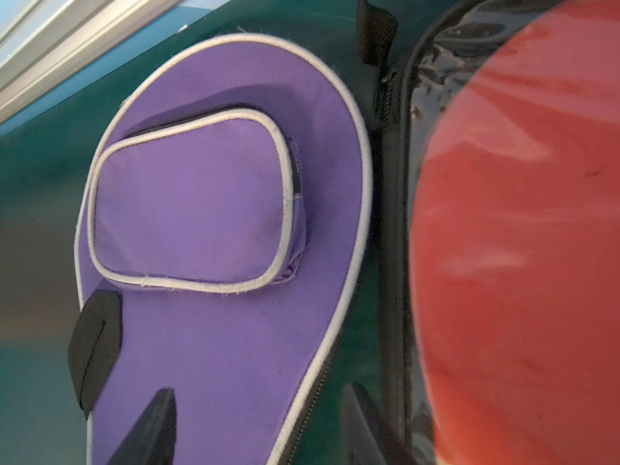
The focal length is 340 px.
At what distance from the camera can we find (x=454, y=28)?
0.427 feet

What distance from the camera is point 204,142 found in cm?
17.1

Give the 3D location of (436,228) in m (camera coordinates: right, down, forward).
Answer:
(0.041, -0.001, 0.125)

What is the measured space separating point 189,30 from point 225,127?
10.2cm

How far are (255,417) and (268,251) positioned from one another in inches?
2.73

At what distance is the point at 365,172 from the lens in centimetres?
14.0

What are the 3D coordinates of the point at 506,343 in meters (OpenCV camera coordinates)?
(0.054, 0.030, 0.111)

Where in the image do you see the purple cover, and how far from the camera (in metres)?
[224,205], 0.166 metres

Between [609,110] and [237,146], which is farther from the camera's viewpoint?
[237,146]

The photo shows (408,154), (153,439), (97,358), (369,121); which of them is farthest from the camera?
(97,358)

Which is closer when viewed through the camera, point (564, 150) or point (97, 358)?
point (564, 150)

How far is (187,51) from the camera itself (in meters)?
0.181

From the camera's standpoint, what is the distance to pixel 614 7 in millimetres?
110

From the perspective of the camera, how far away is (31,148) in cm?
30.4

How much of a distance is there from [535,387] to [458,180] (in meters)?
0.059

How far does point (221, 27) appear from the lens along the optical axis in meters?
0.204

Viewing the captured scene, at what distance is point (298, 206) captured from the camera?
14.7 cm

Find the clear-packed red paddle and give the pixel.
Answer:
[574, 246]

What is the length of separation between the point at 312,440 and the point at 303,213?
0.095m
